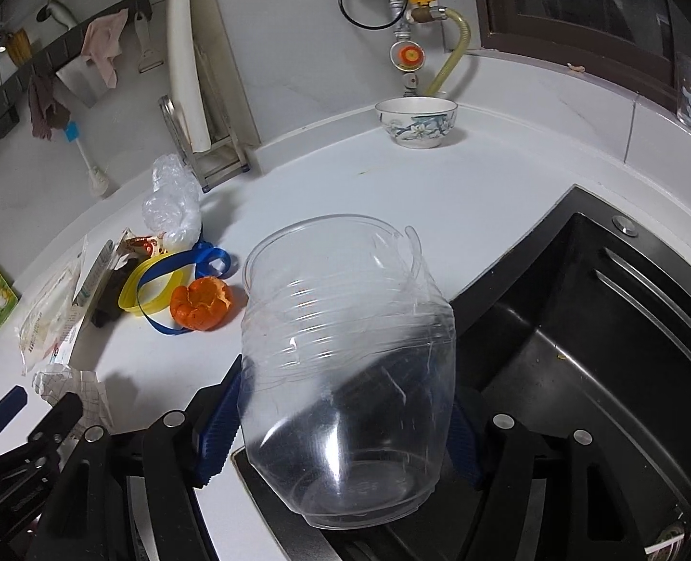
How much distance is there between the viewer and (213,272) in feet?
0.797

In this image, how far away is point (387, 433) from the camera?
0.250 ft

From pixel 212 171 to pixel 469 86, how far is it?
43.4 cm

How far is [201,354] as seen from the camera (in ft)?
0.639

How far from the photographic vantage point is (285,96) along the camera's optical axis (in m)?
0.360

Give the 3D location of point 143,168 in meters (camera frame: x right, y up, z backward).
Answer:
(-0.424, 0.242, -0.486)

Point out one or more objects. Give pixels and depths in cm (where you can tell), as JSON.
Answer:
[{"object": "black sink", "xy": [602, 349]}, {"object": "gas pipe", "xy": [409, 56], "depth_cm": 34.8}, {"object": "tilted clear plastic container", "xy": [347, 349]}, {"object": "patterned bowl", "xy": [416, 120], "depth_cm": 32.7}]

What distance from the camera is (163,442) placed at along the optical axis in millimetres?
58

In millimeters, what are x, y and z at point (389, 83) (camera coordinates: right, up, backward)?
(79, 351, -438)

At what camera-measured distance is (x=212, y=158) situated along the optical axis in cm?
40.2

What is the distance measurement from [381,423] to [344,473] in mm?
19

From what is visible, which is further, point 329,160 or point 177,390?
point 329,160

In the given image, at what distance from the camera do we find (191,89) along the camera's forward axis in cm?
25.5

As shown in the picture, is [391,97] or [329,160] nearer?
[329,160]

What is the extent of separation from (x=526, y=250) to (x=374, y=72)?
0.395 meters

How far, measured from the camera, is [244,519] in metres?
0.111

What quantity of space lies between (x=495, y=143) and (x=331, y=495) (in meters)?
0.470

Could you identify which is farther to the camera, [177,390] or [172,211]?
[172,211]
